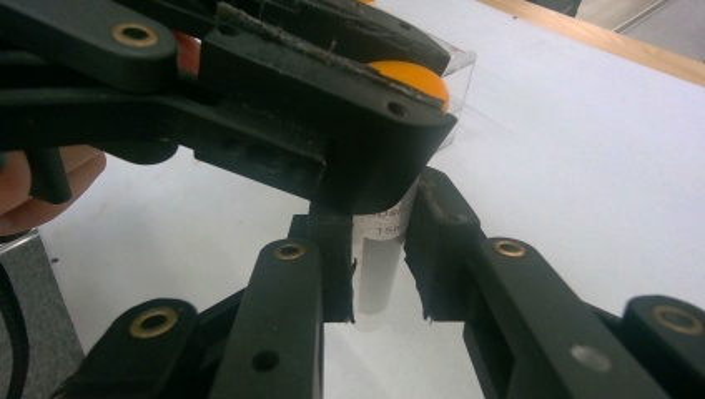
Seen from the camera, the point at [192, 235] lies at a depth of 226 mm.
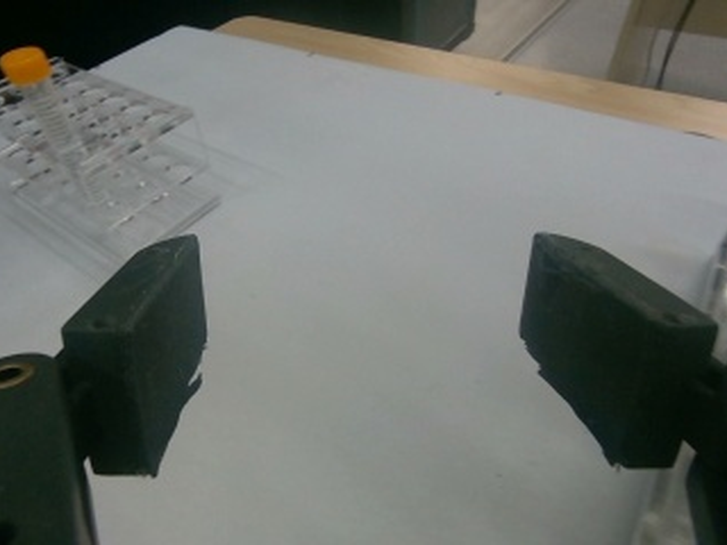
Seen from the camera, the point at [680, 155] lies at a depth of 354 mm.
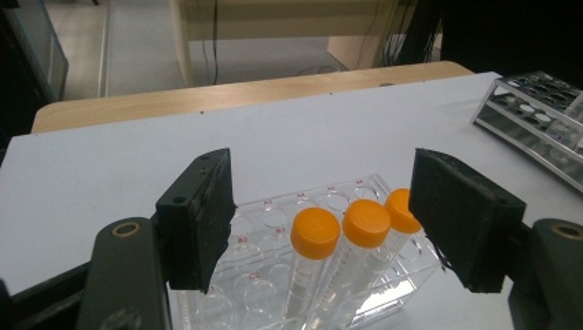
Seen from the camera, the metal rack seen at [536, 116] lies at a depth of 390 mm.
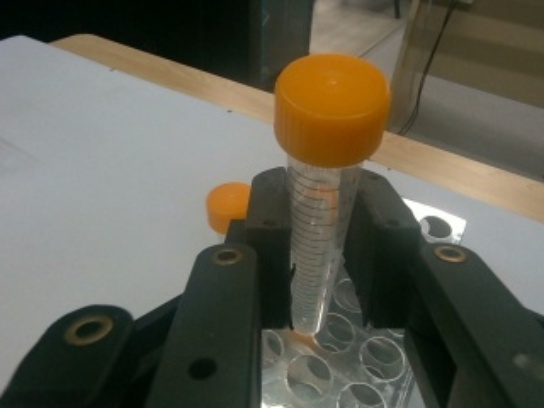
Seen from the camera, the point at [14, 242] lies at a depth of 296 mm.
